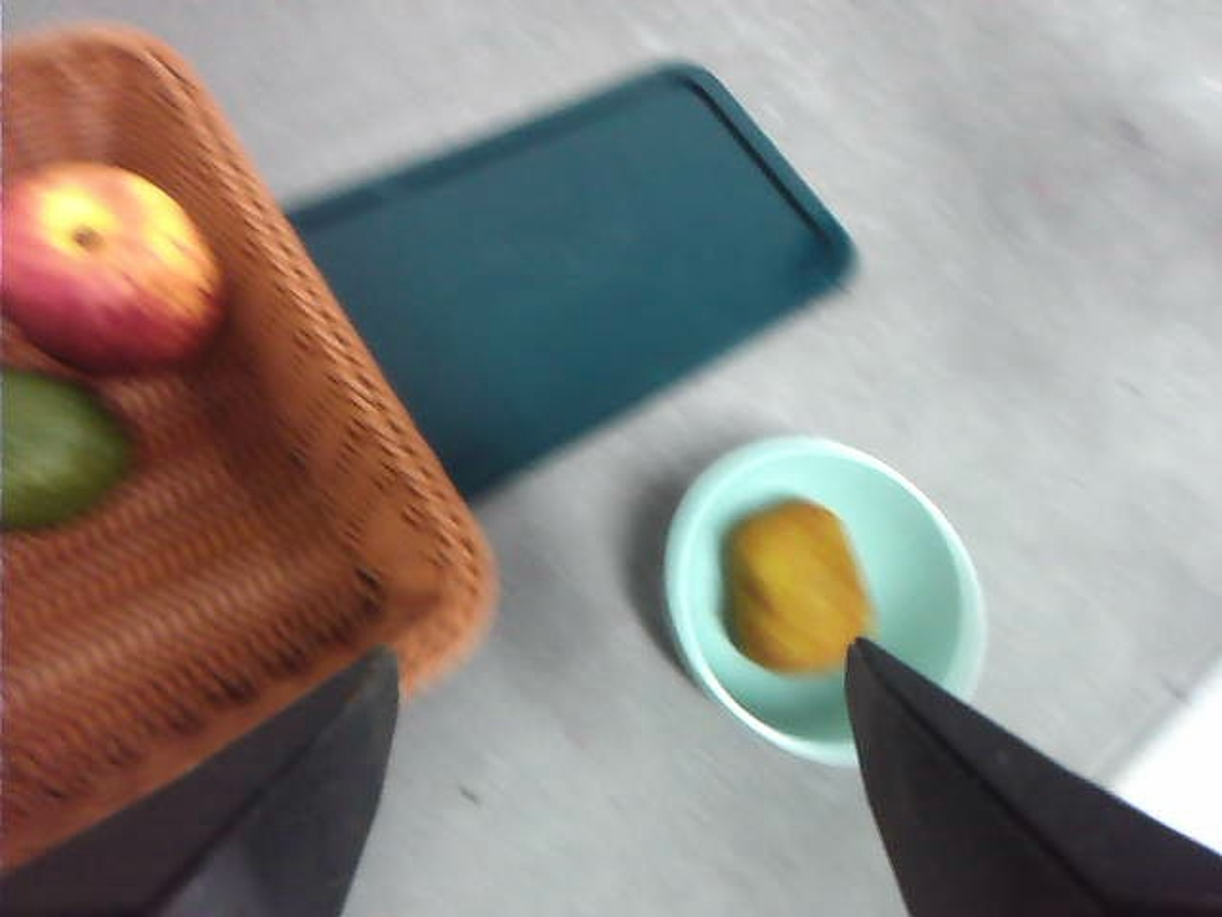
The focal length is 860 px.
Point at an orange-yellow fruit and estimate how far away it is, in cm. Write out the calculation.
Location: (799, 606)
Endpoints: (765, 511), (818, 669)
Apparent span = sqrt((818 - 765)^2 + (669 - 511)^2) = 167 px
Physical span: about 6.5 cm
Depth = focal length * physical span / apparent span = 860 * 6.5 / 167 = 33.5 cm
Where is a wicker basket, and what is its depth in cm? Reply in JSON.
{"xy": [287, 533], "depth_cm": 33.3}
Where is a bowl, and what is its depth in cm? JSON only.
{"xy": [913, 562], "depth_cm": 35.9}
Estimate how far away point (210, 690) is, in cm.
30.5
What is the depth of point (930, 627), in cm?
34.8
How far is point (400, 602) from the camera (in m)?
0.311
